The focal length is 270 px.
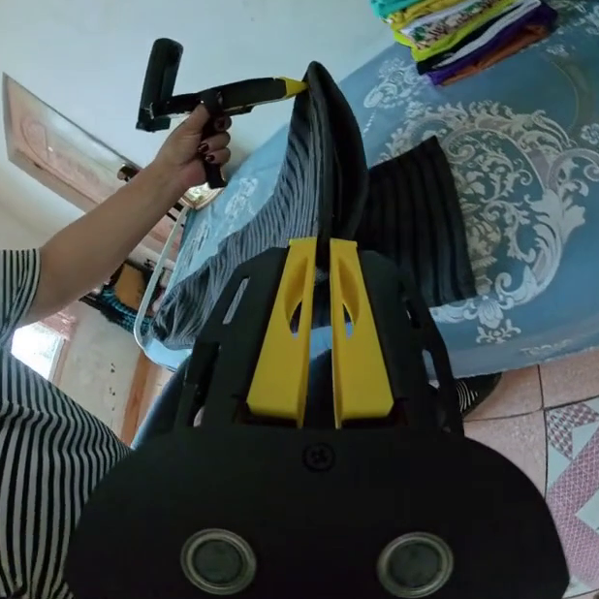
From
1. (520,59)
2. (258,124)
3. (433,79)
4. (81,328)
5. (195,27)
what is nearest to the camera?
(520,59)

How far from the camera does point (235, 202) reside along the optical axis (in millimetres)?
1213

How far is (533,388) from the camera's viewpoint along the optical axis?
2.117 feet

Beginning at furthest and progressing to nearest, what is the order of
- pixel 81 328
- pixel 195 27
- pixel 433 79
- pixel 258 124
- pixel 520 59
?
pixel 81 328 > pixel 258 124 > pixel 195 27 > pixel 433 79 > pixel 520 59

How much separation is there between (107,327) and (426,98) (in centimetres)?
396.1

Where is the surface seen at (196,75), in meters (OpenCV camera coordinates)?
(-0.494, -0.967, 0.901)

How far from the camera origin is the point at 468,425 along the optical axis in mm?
779

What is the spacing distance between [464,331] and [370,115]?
2.160 feet

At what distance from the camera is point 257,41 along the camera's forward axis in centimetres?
76.9

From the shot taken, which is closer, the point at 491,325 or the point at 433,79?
the point at 491,325

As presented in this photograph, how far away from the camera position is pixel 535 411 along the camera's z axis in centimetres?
62.1

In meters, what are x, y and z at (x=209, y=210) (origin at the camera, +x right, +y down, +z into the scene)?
(-0.530, -0.496, 1.481)

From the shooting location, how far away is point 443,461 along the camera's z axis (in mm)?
48

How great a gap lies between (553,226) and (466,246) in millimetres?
126

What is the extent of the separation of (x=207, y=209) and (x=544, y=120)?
63.04 inches

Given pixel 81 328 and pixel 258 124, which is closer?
pixel 258 124

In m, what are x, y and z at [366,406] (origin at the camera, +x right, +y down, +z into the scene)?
(0.016, 0.027, 0.065)

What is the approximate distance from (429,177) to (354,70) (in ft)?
2.89

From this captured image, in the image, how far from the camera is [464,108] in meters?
0.40

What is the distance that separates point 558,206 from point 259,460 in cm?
41.5

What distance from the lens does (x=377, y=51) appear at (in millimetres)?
771

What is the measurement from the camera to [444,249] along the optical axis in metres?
0.35

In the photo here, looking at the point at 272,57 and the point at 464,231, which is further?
the point at 272,57
